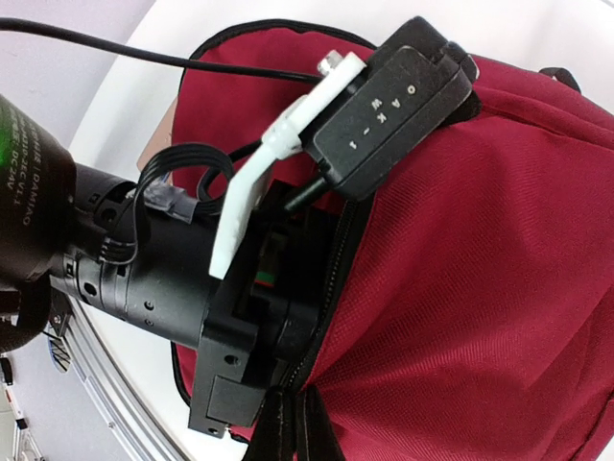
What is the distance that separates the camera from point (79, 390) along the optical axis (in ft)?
1.353

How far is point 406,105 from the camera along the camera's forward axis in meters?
0.072

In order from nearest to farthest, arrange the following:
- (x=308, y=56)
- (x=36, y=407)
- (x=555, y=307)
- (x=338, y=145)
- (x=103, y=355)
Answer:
(x=338, y=145)
(x=555, y=307)
(x=308, y=56)
(x=103, y=355)
(x=36, y=407)

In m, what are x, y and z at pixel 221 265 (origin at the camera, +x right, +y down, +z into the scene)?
(-0.025, 0.011, 0.100)

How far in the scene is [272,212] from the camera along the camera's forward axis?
0.114 metres

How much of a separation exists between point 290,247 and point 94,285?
72 millimetres

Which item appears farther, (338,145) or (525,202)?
(525,202)

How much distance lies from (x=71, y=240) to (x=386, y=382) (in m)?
0.128

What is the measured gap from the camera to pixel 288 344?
0.293ft

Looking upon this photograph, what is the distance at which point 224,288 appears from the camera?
0.092 m

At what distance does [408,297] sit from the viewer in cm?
12.1

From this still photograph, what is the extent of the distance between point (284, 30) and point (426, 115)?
0.180 meters

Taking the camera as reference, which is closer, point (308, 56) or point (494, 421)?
point (494, 421)

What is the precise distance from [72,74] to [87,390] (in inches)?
21.20

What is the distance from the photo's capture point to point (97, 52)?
0.465m

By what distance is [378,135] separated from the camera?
77 mm

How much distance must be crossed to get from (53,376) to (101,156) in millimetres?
417

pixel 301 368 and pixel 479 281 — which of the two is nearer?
pixel 301 368

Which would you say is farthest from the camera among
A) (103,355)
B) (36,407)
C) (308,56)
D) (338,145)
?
(36,407)

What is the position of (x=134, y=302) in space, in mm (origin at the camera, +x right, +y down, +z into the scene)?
(-58, 25, 104)

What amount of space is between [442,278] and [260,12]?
387 mm

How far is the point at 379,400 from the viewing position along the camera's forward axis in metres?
0.114

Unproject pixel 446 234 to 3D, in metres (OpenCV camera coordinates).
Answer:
(0.059, 0.001, 0.125)
